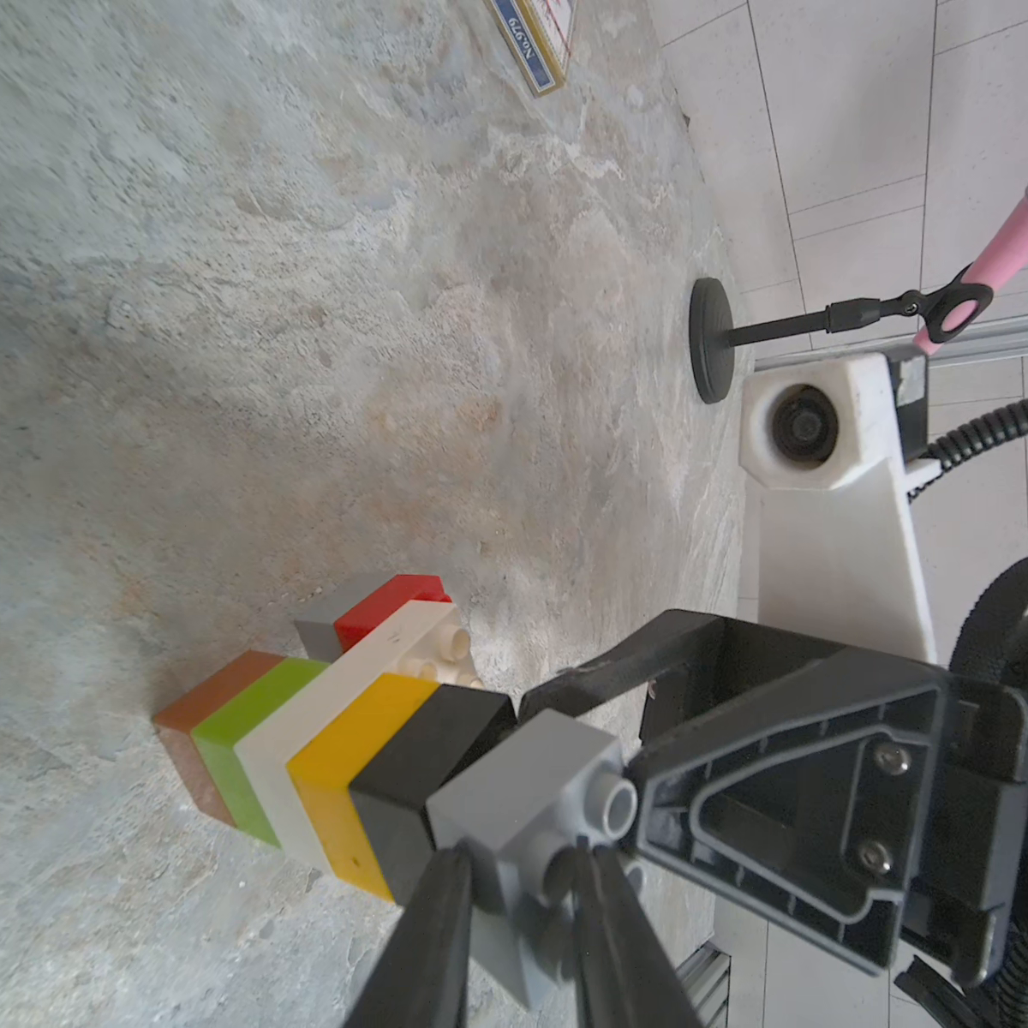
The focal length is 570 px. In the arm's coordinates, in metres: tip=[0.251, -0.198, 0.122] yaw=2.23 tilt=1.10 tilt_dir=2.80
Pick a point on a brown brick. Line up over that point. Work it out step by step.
Brown brick: at (212, 704)
Spot straight below the gripper: (356, 811)
Offset right in the picture: about 0.000 m
Offset up in the picture: about 0.014 m
Picture right, in the arm's axes = (cos(yaw), sin(yaw)) = (cos(2.23), sin(2.23)) = (-0.612, 0.790)
Picture up, in the arm's axes = (-sin(yaw), cos(yaw)) = (-0.790, -0.612)
Move = offset right * picture right + offset up * picture up = 0.000 * (-0.612, 0.790) + 0.014 * (-0.790, -0.612) = (-0.011, -0.009) m
Goal = tip + move = (0.251, -0.198) + (-0.011, -0.009) = (0.240, -0.207) m
Distance to move = sqrt((-0.011)^2 + (-0.009)^2) = 0.014 m
Lined up already (within 0.02 m)? 0.014 < 0.02, so yes
